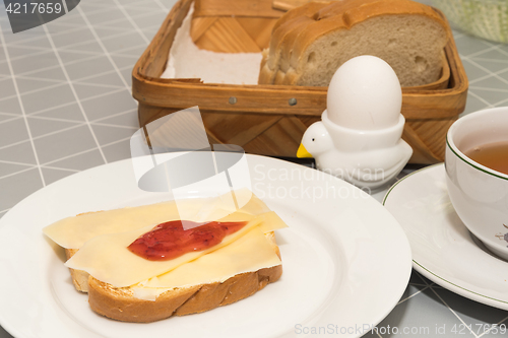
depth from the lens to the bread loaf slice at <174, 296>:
14 inches
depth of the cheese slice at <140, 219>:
16 inches
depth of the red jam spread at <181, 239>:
15 inches
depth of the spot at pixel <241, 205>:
16 inches
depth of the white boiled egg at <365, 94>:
17 inches
